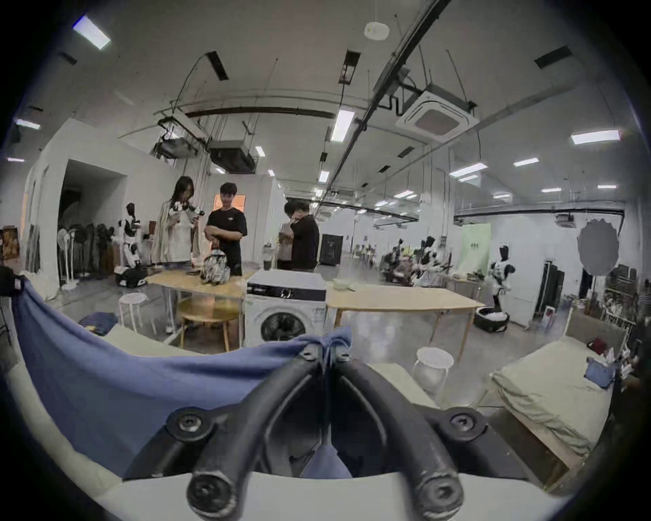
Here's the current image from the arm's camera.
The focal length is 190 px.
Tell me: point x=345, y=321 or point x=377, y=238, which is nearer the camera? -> Point x=345, y=321.
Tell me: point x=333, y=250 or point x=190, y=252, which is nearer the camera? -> Point x=190, y=252.
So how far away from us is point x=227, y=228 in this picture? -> Around 1.86 metres.
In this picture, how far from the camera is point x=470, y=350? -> Around 1.98 metres.
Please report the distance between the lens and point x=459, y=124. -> Around 2.00 metres.
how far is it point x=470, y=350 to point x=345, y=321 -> Around 2.02 metres.
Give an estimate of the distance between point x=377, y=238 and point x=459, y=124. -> Around 5.68 metres.
